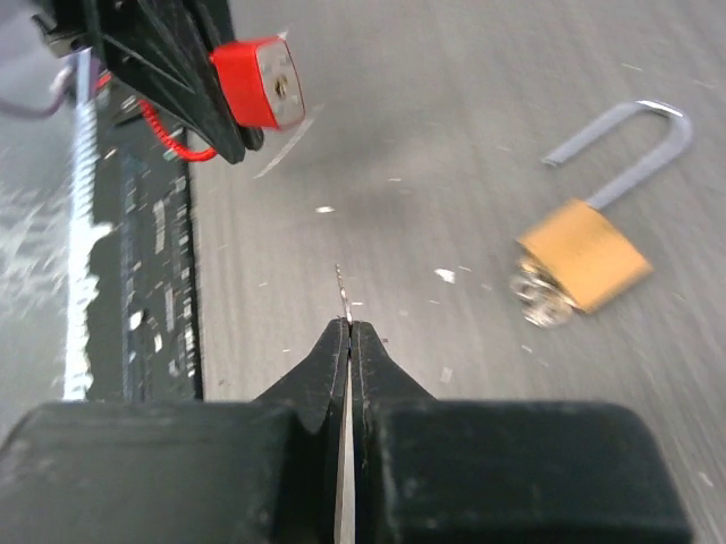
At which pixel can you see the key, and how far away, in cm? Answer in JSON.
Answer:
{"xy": [338, 286], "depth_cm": 31.7}

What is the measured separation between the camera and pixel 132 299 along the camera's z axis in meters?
0.374

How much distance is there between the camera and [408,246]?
1.011 ft

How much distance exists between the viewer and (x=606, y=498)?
30 millimetres

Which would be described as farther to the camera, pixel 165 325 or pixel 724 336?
pixel 165 325

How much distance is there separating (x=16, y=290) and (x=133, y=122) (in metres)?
0.196

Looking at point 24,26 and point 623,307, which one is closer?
point 623,307

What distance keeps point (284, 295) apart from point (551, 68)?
25.0 cm

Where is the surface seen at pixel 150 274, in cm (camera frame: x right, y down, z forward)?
(-17.5, -0.2, 37.6)

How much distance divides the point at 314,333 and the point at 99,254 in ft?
0.755

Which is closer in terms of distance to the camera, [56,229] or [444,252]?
[444,252]

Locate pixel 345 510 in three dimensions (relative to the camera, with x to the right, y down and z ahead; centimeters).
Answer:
(-0.3, 5.9, 11.3)

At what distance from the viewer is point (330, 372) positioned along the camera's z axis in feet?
0.320

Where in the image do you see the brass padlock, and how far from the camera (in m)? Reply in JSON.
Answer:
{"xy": [584, 255], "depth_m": 0.253}

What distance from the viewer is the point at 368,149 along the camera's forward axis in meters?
0.342

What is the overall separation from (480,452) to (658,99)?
333mm

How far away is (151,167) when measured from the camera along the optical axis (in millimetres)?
412

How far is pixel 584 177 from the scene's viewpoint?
0.282 metres

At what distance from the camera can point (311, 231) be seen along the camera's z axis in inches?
13.27
